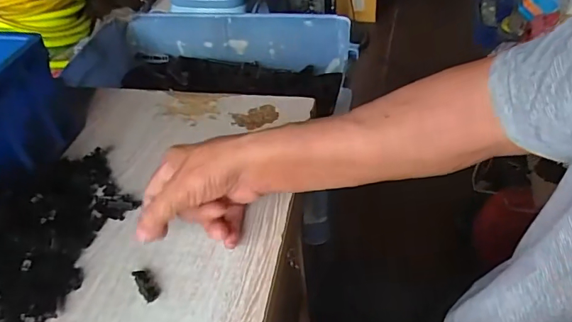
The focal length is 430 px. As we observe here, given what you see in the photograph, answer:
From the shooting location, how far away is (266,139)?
37.0 cm

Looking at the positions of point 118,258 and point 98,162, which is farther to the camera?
point 98,162

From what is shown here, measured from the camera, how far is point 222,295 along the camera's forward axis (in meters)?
0.381

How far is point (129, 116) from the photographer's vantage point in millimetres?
573

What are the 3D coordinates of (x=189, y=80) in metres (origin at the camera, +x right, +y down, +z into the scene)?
(-0.182, -0.152, 0.832)

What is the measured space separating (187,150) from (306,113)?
0.640 ft

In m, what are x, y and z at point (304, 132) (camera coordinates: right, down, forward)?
(0.016, -0.024, 0.370)

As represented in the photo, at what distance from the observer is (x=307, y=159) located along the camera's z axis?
0.366 m

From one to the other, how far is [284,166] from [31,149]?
0.959 ft

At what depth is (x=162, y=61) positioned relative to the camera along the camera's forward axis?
947 mm

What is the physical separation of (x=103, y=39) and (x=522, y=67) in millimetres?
810

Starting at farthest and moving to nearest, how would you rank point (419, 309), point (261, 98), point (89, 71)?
point (89, 71)
point (419, 309)
point (261, 98)

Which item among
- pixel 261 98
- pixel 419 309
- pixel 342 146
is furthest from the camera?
pixel 419 309

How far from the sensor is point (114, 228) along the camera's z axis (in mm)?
445

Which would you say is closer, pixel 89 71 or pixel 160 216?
pixel 160 216

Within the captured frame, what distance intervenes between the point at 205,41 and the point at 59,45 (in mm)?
1238

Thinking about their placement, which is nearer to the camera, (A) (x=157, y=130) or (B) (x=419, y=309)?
(A) (x=157, y=130)

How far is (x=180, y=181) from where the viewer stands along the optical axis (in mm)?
366

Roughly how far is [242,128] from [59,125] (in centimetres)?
20.7

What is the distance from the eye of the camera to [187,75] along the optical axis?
844 millimetres

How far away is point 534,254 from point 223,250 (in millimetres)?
262

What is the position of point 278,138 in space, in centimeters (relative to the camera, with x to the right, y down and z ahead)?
(-0.6, -1.9, 37.0)

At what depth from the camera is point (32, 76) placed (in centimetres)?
46.6
